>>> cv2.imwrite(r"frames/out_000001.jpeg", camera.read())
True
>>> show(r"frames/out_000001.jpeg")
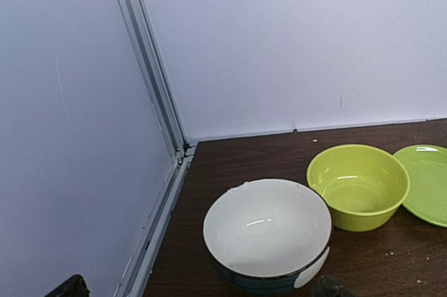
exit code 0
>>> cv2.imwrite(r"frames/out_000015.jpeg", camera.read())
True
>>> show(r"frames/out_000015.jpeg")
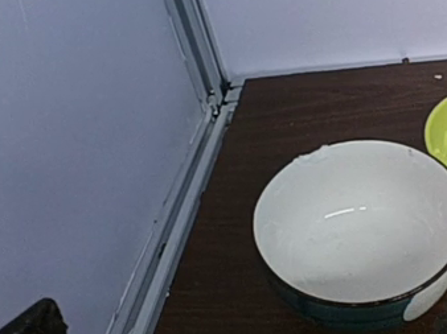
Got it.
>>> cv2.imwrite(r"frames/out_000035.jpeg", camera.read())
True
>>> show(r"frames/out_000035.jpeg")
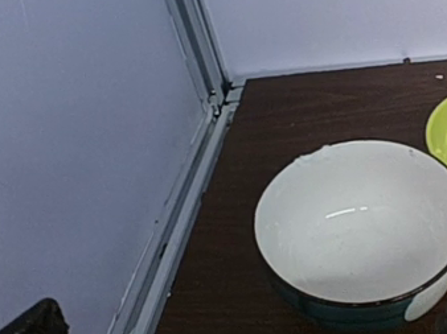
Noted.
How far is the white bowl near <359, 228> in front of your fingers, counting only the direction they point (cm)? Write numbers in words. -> Fourteen centimetres.
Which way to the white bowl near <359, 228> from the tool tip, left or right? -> Right.
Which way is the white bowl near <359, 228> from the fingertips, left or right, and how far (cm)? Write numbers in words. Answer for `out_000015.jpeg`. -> Right seven centimetres.
